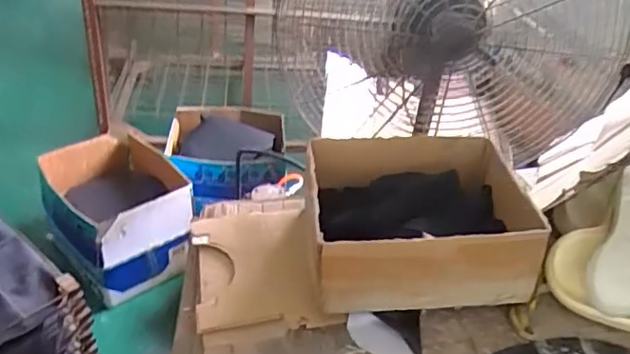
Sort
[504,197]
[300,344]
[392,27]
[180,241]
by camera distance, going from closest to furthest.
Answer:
[300,344]
[504,197]
[392,27]
[180,241]

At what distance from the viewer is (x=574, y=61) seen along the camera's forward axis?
1135mm

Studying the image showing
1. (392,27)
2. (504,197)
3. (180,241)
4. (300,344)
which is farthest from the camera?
(180,241)

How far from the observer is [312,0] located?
2423mm

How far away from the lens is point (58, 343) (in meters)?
1.055

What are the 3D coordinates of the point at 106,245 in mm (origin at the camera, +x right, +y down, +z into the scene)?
(-627, 207, 1731)

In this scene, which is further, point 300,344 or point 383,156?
point 383,156

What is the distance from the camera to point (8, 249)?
1.100 meters

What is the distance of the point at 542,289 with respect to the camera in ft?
2.997

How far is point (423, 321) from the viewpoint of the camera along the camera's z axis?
89.9cm

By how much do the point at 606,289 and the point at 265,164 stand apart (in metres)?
1.343

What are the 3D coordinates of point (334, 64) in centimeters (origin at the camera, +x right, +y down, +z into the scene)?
(8.1, -47.0, 240.1)

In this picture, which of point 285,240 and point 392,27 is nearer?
point 285,240

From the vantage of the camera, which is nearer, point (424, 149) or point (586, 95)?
point (424, 149)

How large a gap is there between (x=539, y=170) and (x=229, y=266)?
68.1 cm

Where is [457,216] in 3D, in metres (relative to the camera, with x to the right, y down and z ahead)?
(0.237, 0.066, 0.960)

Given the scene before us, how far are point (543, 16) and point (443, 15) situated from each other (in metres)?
0.247

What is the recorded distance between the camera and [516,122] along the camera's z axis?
1.272 m

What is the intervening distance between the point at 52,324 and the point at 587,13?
1.136 metres

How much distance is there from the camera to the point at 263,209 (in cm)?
106.7

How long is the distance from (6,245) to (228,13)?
1554mm

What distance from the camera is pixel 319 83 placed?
46.78 inches

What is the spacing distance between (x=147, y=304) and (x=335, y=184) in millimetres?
1080
